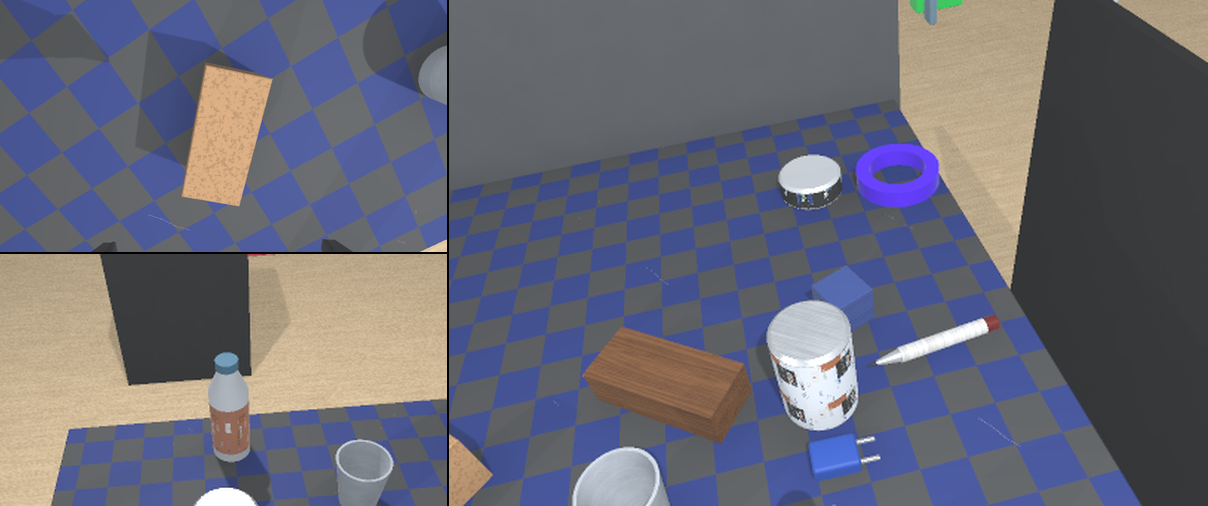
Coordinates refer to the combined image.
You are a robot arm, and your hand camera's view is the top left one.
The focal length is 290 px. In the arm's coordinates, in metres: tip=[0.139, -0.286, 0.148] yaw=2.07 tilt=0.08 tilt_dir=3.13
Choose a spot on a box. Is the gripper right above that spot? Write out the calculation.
Box: at (224, 133)
Going straight down, the gripper lands at: (210, 156)
Error right in the image ≈ 0.010 m
Error up in the image ≈ 0.016 m
Image right, in the arm's axes = (cos(yaw), sin(yaw)) = (cos(2.07), sin(2.07)) = (-0.479, 0.878)
Image up, in the arm's axes = (-sin(yaw), cos(yaw)) = (-0.878, -0.479)
Move = error right × image right + error up × image up = 0.010 × (-0.479, 0.878) + 0.016 × (-0.878, -0.479) = (-0.019, 0.001) m
New position = tip + move = (0.139, -0.286) + (-0.019, 0.001) = (0.120, -0.285) m
Distance to move = √((-0.019)² + 0.001²) = 0.019 m
Lined up (within 0.02 m)? 0.019 < 0.02, so yes
